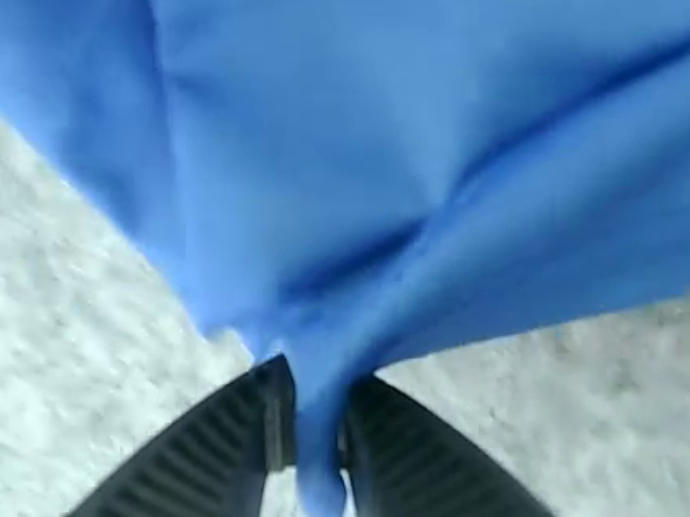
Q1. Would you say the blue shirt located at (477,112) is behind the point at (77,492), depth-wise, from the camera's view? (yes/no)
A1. no

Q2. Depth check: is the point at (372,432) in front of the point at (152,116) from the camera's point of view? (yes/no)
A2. yes

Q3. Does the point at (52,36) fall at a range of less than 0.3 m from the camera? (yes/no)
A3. yes

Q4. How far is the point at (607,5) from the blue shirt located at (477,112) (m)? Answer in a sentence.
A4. I get 0.029 m.

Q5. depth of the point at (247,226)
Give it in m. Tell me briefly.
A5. Depth: 0.146 m.

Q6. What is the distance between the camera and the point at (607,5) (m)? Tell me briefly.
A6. Roughly 0.132 m.

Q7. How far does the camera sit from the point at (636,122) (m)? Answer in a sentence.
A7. The point at (636,122) sits about 0.134 m away.

